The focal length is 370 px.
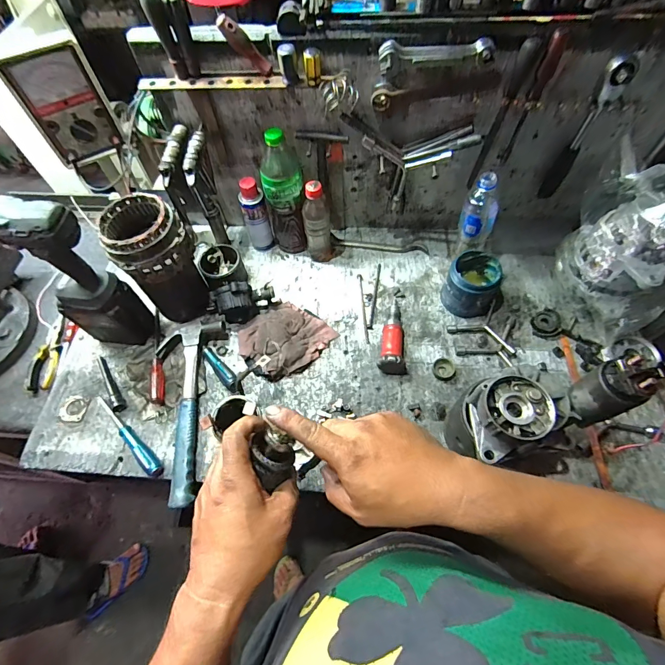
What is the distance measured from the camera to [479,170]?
710 millimetres

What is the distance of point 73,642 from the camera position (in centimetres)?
115.1

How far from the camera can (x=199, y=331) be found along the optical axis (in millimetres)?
720

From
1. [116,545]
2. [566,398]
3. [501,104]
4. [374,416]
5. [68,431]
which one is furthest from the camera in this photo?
[116,545]

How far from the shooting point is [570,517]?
0.317 meters

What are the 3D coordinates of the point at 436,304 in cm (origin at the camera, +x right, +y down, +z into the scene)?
(21.4, -5.8, 77.6)

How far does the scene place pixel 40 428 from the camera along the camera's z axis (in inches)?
26.84

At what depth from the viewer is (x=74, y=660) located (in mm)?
1143

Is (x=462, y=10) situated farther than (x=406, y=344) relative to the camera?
No

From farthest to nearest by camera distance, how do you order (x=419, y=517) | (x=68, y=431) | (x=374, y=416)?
(x=68, y=431) > (x=374, y=416) > (x=419, y=517)

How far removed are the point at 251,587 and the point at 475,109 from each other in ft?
2.354

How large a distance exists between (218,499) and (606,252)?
709mm

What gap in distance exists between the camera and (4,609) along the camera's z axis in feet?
2.874

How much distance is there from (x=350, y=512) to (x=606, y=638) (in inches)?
7.22

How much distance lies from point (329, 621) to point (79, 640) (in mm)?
1381

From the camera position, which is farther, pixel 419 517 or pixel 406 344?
pixel 406 344

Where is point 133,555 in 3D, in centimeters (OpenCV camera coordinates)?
(-68.7, 76.4, 126.5)

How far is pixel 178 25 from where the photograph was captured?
0.514m

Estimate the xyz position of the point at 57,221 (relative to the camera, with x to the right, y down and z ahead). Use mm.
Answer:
(-372, -150, 490)

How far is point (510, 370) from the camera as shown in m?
0.492

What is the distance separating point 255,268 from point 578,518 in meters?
0.709

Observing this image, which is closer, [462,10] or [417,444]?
[417,444]

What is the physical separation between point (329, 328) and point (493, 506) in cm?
48.1
